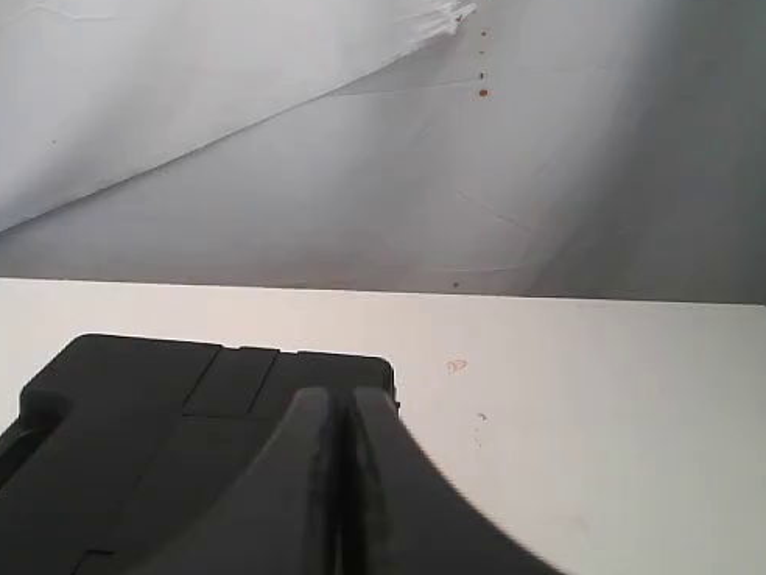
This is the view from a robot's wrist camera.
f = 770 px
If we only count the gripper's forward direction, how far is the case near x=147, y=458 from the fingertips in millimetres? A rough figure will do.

About 234mm.

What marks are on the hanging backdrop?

Small reddish-brown spots and creases

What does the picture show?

A dark, hard-looking case sits on a white surface in front of a grey-white sheet, with blurry dark gripper parts at the bottom.

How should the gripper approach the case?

Slowly, gripping a raised edge

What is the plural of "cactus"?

Cacti or cactuses

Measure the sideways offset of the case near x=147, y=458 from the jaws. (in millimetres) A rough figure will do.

For the case near x=147, y=458: 92mm to the left.

